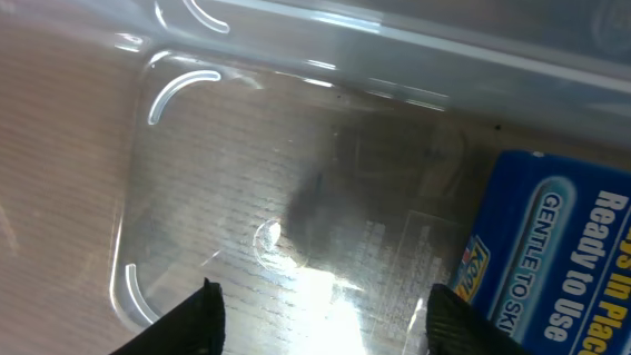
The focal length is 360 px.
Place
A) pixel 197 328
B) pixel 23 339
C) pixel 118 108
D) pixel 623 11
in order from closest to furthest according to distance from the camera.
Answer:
pixel 197 328
pixel 623 11
pixel 118 108
pixel 23 339

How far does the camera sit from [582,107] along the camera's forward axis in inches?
4.09

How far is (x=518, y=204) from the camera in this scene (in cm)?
8.1

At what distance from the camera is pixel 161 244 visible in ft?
0.452

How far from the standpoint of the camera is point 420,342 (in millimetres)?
123

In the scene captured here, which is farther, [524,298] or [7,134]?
[7,134]

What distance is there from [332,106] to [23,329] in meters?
0.164

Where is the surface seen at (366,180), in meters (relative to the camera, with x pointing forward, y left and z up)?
(0.118, -0.017, -0.001)

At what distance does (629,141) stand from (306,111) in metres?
0.097

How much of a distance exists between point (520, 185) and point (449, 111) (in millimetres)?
37

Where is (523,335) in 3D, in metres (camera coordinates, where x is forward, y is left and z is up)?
(0.084, -0.050, -0.038)

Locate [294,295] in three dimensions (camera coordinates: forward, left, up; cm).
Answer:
(13.0, 0.8, -4.2)

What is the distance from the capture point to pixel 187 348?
0.071m

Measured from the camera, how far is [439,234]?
0.382 feet

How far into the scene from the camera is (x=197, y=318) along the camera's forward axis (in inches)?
2.97

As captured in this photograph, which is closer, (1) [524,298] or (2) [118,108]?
(1) [524,298]

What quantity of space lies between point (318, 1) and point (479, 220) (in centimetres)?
8.2

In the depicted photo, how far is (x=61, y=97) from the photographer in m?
0.138

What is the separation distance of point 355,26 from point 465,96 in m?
0.041

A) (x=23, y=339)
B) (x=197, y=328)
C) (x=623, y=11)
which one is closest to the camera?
(x=197, y=328)

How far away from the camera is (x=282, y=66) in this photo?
0.391 ft

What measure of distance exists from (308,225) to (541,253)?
6.9 cm
